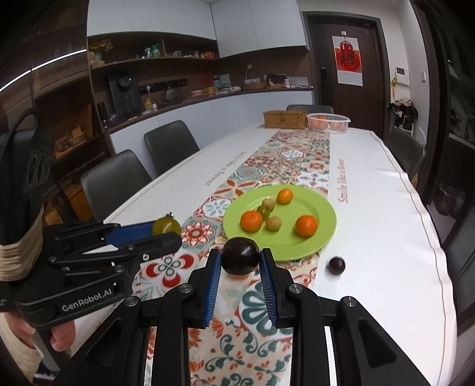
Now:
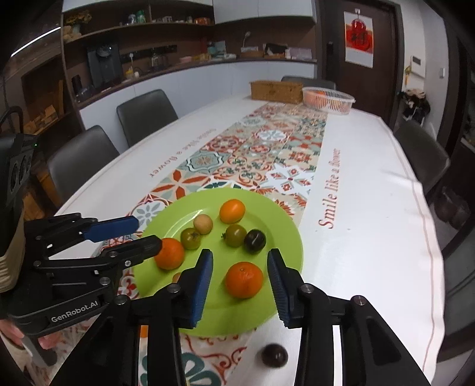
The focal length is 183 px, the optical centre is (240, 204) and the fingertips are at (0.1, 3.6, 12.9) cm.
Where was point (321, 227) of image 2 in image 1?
[341, 202]
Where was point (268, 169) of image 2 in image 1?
[297, 175]
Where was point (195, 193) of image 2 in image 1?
[251, 192]
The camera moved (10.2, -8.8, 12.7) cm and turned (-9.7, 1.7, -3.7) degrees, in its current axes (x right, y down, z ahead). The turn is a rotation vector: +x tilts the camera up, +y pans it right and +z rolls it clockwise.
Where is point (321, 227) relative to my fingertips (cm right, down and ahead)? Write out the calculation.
Match in image 1: (341, 202)
Lens distortion: large, but it mostly cancels out here
Without the rotation = (341, 202) rotated by (9.7, -1.7, 3.7) degrees = (336, 177)
Shift in y = 177 - 227 = -50 px
Pixels from centre = 177 - 204 = -27 px
Depth = (focal length * move down - pixels from centre * move ahead) / shift = (183 * (-8.8) - (-27) * 12.7) / (-50) = (-1610.4 - (-342.9)) / (-50) = -1267.5 / (-50) = 25.4 cm
Right of the camera: about 12.1 cm
Down from the camera: about 3.4 cm
From the fingertips = (right, down, depth) - fingertips = (12.1, 3.4, 25.4) - (0.1, 3.6, 12.9) = (12.0, -0.2, 12.5) cm
Would closing now pinch that exact spot? no
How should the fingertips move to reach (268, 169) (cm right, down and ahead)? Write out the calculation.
Match in image 1: (297, 175)
Lens distortion: too large to triangulate
Depth by eye: about 36.5 cm
Right of the camera = (x - centre x) * depth / focal length = (268 - 240) * 36.5 / 183 = 5.6 cm
Down from the camera = (y - centre y) * depth / focal length = (169 - 204) * 36.5 / 183 = -7.0 cm
From the fingertips = (right, down, depth) - fingertips = (5.6, -7.0, 36.5) - (0.1, 3.6, 12.9) = (5.5, -10.6, 23.6) cm
Would closing now pinch that exact spot? no
